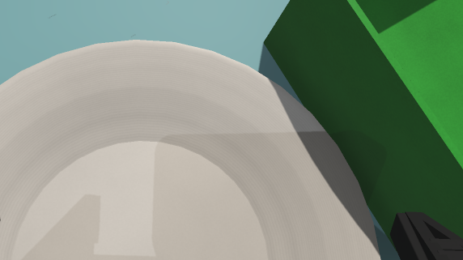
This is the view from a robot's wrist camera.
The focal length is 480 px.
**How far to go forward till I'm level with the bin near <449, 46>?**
Roughly 14.1 centimetres

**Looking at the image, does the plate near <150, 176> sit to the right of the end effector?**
No

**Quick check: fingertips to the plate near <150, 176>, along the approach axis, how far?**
Roughly 8.6 centimetres

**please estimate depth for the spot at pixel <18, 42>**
Roughly 23.5 centimetres

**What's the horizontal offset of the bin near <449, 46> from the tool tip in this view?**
Right by 12.6 centimetres

